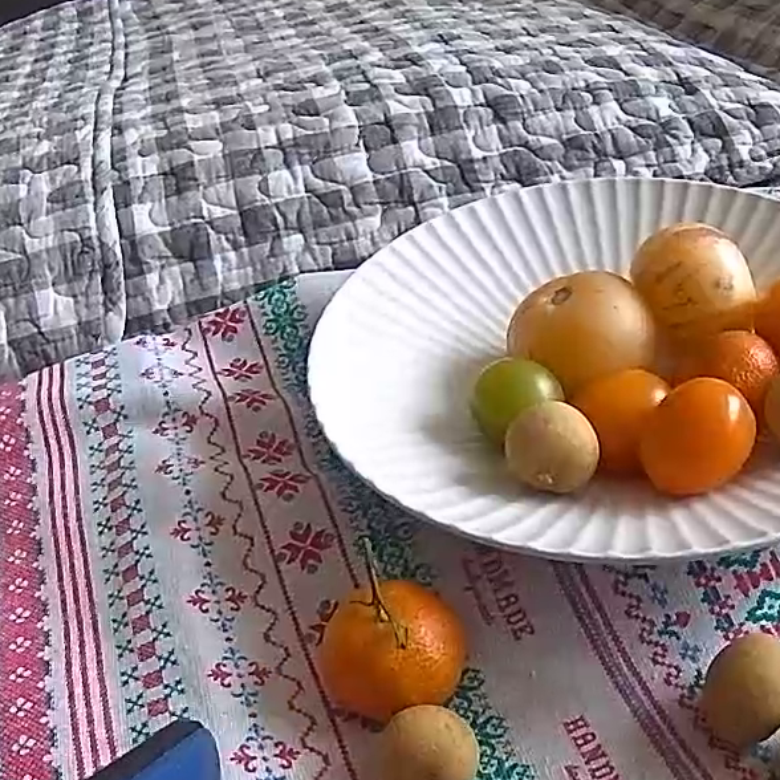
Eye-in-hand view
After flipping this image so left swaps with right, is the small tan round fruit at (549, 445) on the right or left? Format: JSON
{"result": "left"}
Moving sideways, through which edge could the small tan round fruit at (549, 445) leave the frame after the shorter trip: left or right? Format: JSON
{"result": "right"}
